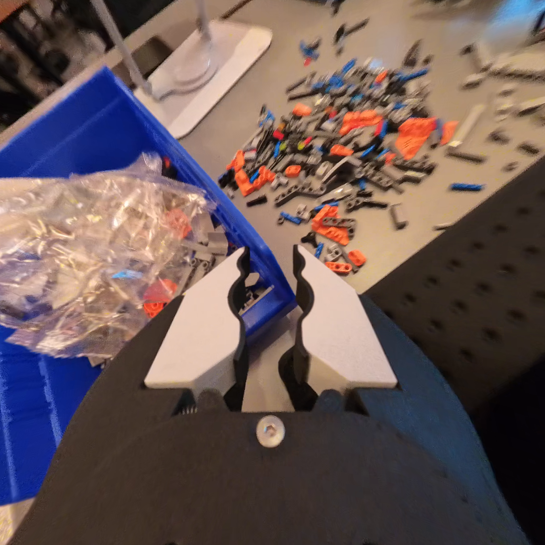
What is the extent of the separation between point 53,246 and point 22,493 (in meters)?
0.158

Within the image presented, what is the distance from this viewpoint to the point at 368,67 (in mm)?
280

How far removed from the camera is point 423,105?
0.787 feet

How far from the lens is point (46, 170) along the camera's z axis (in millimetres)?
251

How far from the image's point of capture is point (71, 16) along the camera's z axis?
103.2 cm

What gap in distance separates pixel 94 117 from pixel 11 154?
0.087m

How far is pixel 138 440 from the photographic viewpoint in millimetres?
48

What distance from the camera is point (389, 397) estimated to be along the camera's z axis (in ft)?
0.194

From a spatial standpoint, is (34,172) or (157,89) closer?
(34,172)

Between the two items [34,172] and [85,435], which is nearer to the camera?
[85,435]

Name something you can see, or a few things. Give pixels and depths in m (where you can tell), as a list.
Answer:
- crumpled clear plastic bag (88, 236)
- grey table (224, 141): 0.301 m

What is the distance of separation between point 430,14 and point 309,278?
410 millimetres

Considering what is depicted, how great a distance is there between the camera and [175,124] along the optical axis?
0.332m

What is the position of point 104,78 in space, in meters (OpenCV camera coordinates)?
(-0.169, -0.195, 0.230)

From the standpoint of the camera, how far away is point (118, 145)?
0.272 m

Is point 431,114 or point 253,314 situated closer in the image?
point 253,314

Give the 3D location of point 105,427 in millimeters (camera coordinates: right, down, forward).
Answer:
(-39, 36, 53)
